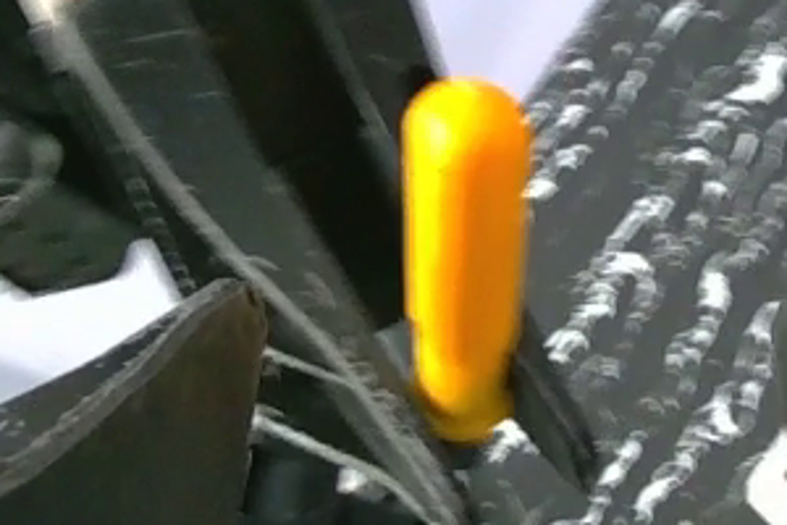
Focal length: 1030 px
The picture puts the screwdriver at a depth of 13.9 cm.
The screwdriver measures 1.8 cm across.
